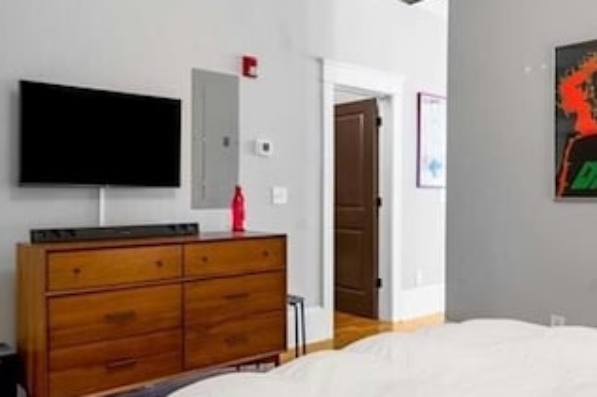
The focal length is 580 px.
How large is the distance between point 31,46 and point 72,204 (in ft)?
2.79

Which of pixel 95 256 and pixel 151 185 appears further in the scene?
pixel 151 185

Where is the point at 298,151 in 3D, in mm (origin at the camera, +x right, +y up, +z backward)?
(-9, 344, -4202)

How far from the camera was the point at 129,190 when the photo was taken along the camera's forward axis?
3291mm

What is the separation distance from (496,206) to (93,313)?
2359mm

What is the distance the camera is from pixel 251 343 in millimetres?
3307

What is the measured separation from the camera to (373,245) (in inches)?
199

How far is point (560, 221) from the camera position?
3243 mm

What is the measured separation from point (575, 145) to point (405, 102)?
206 cm

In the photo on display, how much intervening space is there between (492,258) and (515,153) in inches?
25.2

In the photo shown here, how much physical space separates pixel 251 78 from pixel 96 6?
1.12 metres

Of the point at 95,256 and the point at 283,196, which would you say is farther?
the point at 283,196

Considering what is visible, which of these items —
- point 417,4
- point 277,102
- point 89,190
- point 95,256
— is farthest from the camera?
point 417,4

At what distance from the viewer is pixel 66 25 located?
9.90 feet

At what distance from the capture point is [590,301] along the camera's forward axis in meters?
3.12

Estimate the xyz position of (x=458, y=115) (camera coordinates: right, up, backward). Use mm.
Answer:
(1000, 524, -3694)

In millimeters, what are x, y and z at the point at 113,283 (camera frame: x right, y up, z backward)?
(-888, -405, -2707)

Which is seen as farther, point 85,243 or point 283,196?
point 283,196

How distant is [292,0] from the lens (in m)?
4.11

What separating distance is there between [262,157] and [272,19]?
964 mm

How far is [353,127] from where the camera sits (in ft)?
17.3

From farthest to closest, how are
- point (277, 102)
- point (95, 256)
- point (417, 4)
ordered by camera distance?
point (417, 4) > point (277, 102) > point (95, 256)

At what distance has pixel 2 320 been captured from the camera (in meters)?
2.82
